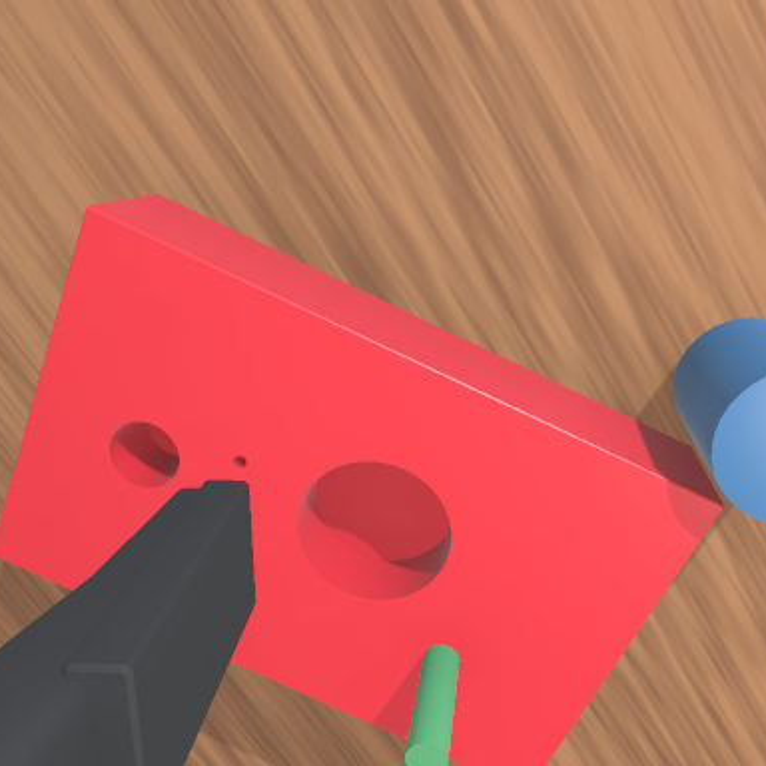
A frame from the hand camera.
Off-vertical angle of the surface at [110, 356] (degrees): 90°
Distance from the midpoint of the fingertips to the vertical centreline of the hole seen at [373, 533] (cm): 8.9 cm
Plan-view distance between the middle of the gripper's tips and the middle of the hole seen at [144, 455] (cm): 14.0 cm
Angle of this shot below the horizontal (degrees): 69°
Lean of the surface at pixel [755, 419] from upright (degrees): 90°
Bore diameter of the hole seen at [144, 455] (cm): 2.4 cm
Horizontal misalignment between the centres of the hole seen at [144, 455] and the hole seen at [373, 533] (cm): 7.9 cm
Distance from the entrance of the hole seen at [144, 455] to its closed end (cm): 2.6 cm
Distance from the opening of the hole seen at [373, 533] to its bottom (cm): 2.4 cm
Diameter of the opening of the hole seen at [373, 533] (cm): 5.1 cm
